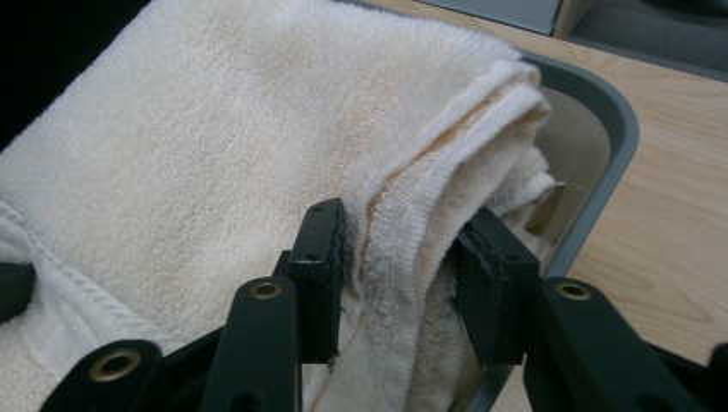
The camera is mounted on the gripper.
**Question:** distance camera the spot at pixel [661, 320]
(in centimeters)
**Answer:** From the viewpoint of this photo, the spot at pixel [661, 320] is 17.3 centimeters away.

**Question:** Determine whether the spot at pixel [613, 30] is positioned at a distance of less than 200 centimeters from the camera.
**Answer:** Yep.

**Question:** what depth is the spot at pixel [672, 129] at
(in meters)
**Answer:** The depth of the spot at pixel [672, 129] is 0.241 meters.

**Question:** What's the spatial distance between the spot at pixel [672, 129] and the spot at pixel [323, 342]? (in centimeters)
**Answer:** Measured point to point, the spot at pixel [672, 129] and the spot at pixel [323, 342] are 27.9 centimeters apart.

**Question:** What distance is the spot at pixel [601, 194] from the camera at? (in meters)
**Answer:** Along the camera's viewing axis, the spot at pixel [601, 194] is 0.117 meters out.

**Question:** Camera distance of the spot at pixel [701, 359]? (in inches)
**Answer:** From the lens, the spot at pixel [701, 359] is about 6.4 inches away.

